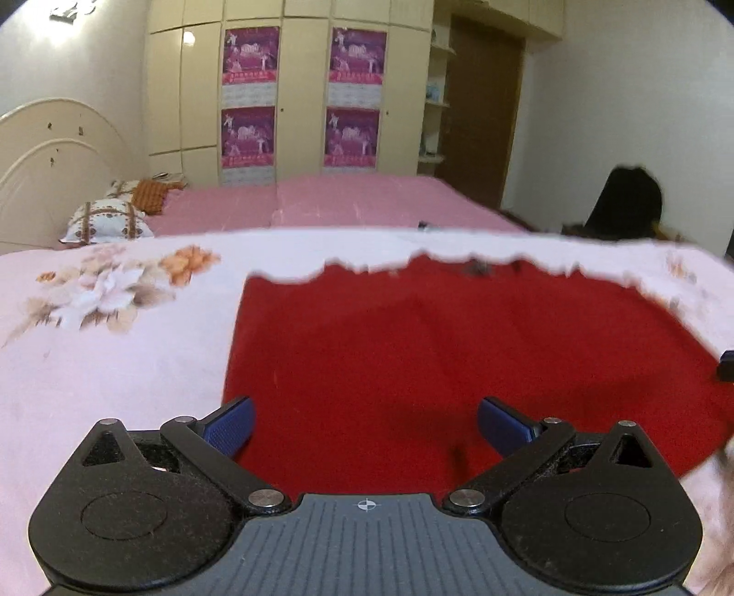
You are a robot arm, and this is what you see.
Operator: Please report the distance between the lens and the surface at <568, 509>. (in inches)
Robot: roughly 2 inches
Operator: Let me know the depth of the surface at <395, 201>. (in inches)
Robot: roughly 55 inches
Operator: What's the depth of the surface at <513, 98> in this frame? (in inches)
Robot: roughly 104 inches
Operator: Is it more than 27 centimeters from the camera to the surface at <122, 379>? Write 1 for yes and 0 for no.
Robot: 0
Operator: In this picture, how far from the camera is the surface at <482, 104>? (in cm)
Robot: roughly 264 centimeters
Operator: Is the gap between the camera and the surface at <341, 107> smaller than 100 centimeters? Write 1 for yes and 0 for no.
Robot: 0
